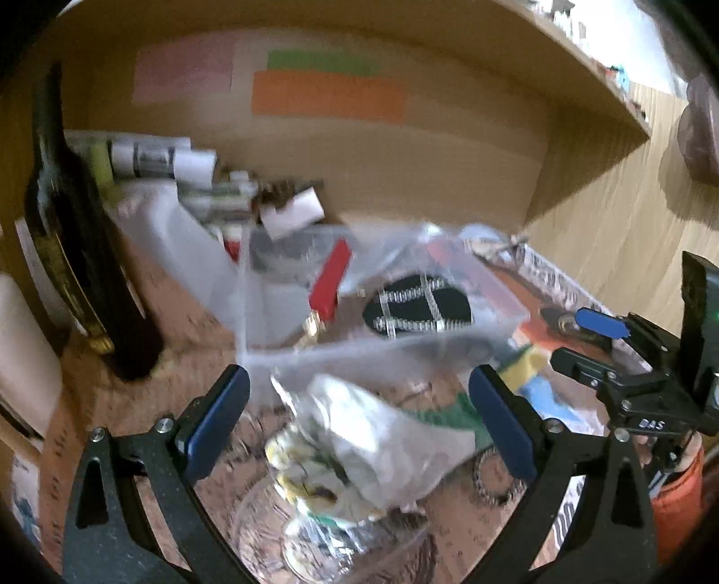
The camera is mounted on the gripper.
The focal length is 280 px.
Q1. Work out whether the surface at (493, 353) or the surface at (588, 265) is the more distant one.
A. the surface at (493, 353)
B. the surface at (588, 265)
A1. B.

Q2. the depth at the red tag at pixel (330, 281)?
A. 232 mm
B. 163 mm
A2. A.

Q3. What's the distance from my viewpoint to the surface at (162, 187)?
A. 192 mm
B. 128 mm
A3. A.

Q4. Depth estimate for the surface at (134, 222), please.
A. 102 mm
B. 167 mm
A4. B.

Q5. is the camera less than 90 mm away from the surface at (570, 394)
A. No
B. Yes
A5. A.

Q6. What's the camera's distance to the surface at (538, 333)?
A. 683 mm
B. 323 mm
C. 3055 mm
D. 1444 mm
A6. B.

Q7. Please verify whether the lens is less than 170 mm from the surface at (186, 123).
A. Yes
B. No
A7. B.

